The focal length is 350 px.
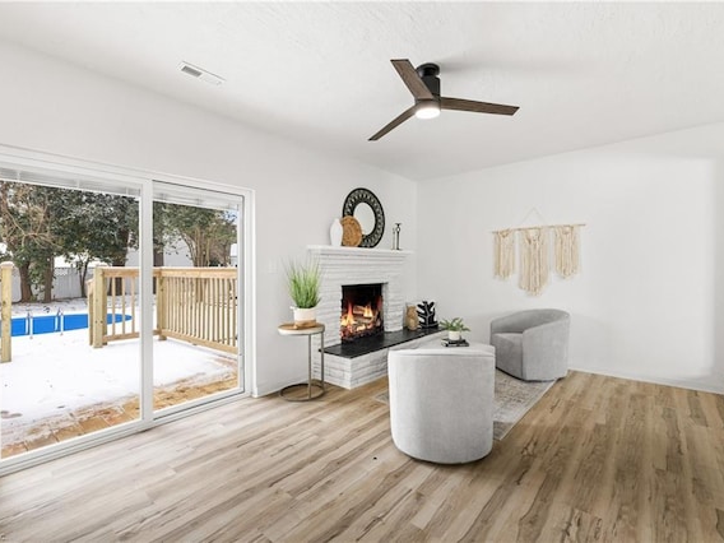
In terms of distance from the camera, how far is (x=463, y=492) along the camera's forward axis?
1.92 meters

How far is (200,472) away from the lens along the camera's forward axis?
2.18m

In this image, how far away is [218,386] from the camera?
134 inches

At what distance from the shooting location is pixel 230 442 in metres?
2.54

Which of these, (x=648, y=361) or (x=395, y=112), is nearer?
(x=395, y=112)

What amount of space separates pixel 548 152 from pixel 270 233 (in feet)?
11.2

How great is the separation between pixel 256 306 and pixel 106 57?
2.17 m

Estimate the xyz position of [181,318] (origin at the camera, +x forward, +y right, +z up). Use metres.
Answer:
(3.22, -1.63, -0.42)

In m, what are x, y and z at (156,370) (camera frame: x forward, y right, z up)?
(3.06, -1.76, -0.85)

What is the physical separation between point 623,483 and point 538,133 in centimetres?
311

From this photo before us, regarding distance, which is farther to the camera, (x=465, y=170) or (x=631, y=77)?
(x=465, y=170)

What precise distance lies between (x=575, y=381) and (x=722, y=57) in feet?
9.75

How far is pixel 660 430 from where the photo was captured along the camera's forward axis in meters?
2.60

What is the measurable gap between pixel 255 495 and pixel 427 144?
358 centimetres

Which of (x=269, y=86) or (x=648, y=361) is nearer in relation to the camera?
(x=269, y=86)

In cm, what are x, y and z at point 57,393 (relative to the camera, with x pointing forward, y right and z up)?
(256, -216, -87)

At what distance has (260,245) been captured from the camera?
3.49 metres

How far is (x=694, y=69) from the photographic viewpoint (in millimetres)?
2404

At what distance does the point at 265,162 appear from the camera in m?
3.55

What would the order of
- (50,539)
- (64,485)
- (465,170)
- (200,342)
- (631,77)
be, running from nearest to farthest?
(50,539)
(64,485)
(631,77)
(200,342)
(465,170)

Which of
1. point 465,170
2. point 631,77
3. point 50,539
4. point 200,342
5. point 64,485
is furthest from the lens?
point 465,170

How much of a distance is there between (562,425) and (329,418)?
1.85 m

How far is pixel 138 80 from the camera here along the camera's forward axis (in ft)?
8.55
